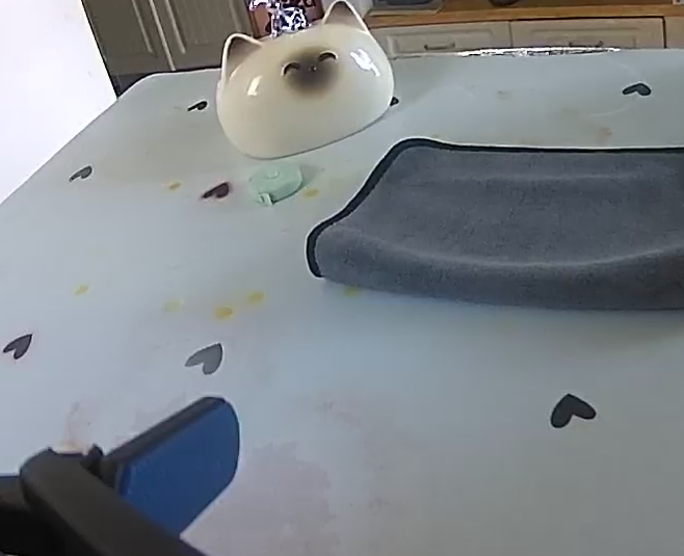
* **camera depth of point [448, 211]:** 22in
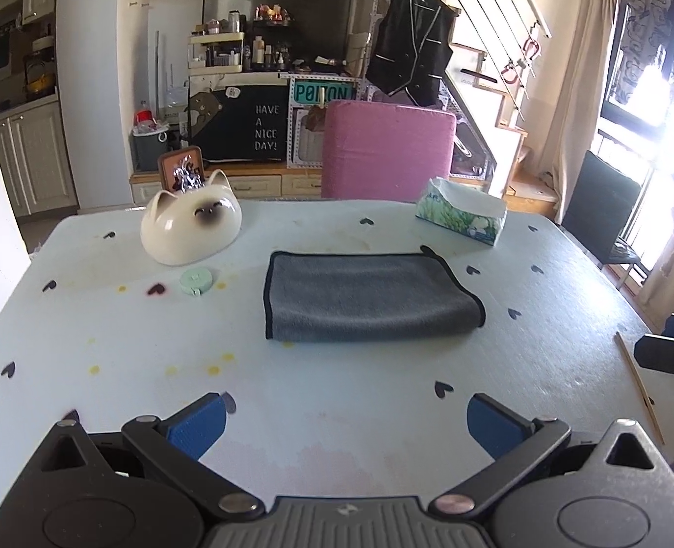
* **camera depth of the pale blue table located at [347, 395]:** 15in
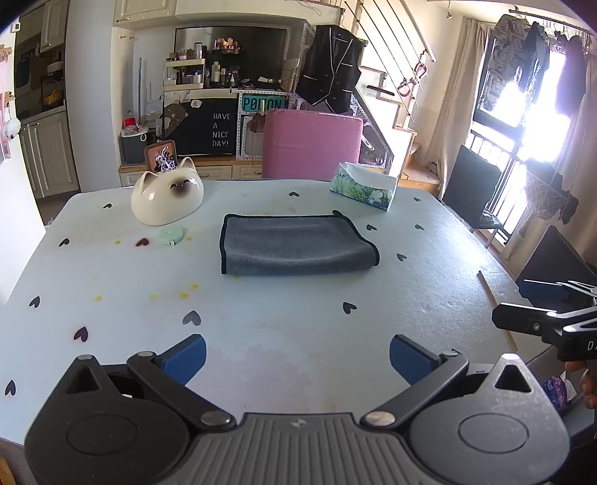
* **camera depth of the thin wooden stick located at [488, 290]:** 21in
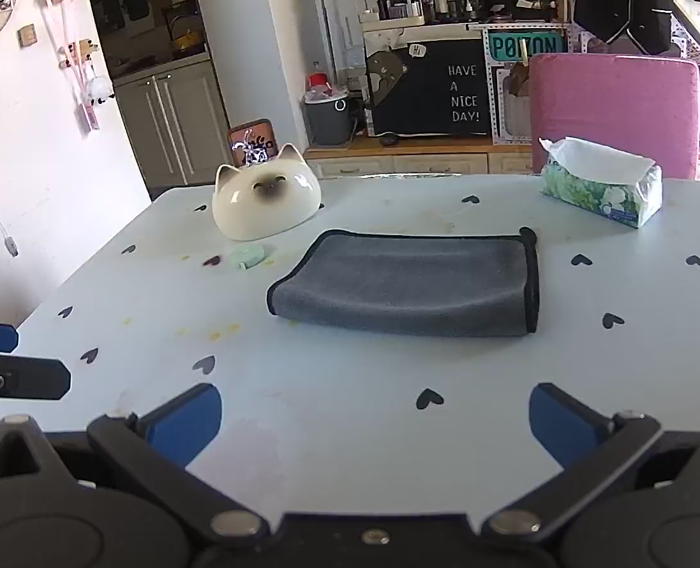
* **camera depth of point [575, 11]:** 62in
